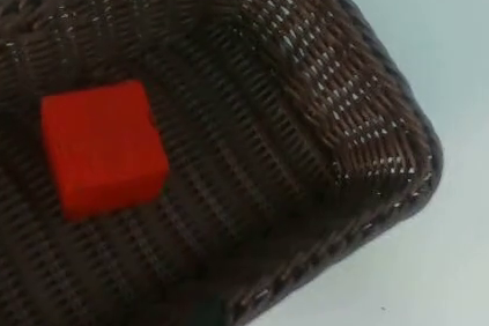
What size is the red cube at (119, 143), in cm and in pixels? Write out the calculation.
Actual size: about 5.1 cm
Edges: (50, 162), (157, 133)
Size in pixels = sqrt((157 - 50)^2 + (162 - 133)^2) = 111 px
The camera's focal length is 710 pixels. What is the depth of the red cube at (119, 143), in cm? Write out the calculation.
Depth = focal length * actual size / size in pixels = 710 * 5.1 / 111 = 32.6 cm
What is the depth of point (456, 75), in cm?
49.3
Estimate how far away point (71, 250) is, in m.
0.37
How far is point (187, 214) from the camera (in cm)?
39.3
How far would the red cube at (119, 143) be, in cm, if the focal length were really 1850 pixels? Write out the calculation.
Depth = focal length * actual size / size in pixels = 1850 * 5.1 / 111 = 85.0 cm
